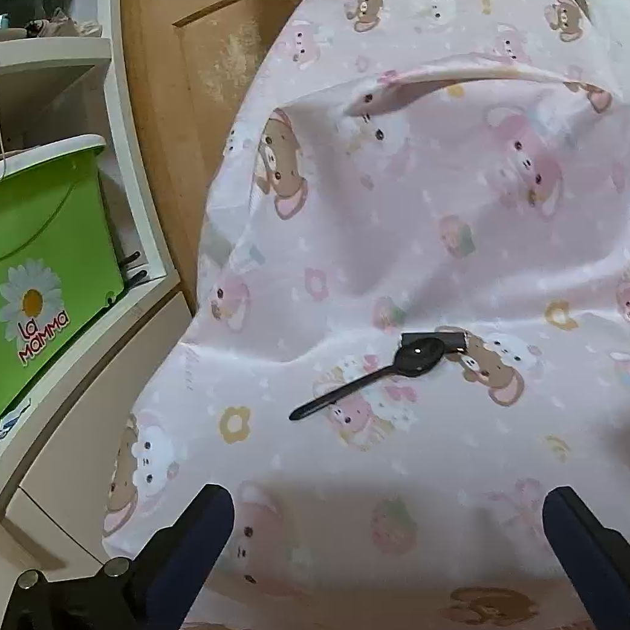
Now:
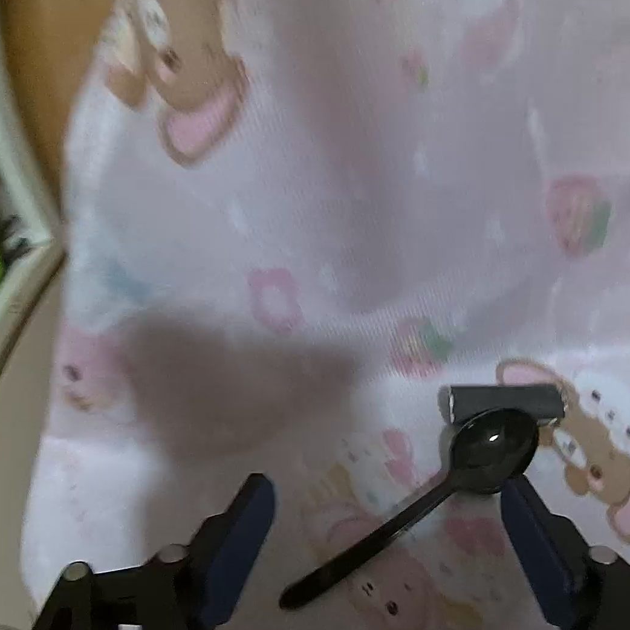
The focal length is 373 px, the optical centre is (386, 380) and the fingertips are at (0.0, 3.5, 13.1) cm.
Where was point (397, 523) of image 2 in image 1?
[358, 383]
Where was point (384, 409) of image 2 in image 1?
[367, 345]
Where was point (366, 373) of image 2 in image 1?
[359, 326]
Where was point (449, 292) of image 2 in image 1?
[398, 282]
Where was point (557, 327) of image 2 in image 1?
[471, 307]
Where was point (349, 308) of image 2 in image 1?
[351, 291]
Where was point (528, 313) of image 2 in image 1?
[446, 295]
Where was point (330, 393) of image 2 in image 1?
[339, 335]
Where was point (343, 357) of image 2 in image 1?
[347, 316]
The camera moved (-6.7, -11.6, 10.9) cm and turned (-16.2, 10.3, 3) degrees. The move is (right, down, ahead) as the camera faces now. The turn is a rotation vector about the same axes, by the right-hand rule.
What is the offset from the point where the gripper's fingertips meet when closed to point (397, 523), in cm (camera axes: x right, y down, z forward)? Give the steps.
In image 1: (358, 383)
Lens distortion: small
With the camera's turn undone = (358, 383) rotated by (16.2, -10.3, -3) degrees = (283, 276)
Disparity in y = 276 − 523 = -247 px
Pixels from centre = 276 − 380 = -104 px
Depth = (focal length × move down − pixels from centre × move ahead) / disparity = (373 × (-11.6) − (-104) × 10.9) / (-247) = (-4326.8 − (-1133.6)) / (-247) = -3193.2 / (-247) = 12.9 cm
Right of the camera ≈ 0.4 cm
Down from the camera ≈ 5.3 cm
From the fingertips = (right, down, depth) − fingertips = (0.4, 5.3, 12.9) − (0.0, 3.5, 13.1) = (0.4, 1.8, -0.2) cm
Would the fingertips close on that exact spot? maybe
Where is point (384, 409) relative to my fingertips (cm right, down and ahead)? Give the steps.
In image 1: (367, 345)
Lens distortion: small
With the camera's turn undone = (367, 345) rotated by (16.2, -10.3, -3) degrees = (289, 233)
Disparity in y = 233 − 409 = -176 px
Pixels from centre = 233 − 380 = -147 px
Depth = (focal length × move down − pixels from centre × move ahead) / disparity = (373 × (-11.6) − (-147) × 10.9) / (-176) = (-4326.8 − (-1602.3)) / (-176) = -2724.5 / (-176) = 15.5 cm
Right of the camera = (x − centre x) × depth / focal length = (384 − 386) × 15.5 / 373 = -0.1 cm
Down from the camera = (y − centre y) × depth / focal length = (409 − 380) × 15.5 / 373 = 1.2 cm
From the fingertips = (right, down, depth) − fingertips = (-0.1, 1.2, 15.5) − (0.0, 3.5, 13.1) = (-0.1, -2.3, 2.4) cm
Would the fingertips close on that exact spot? no
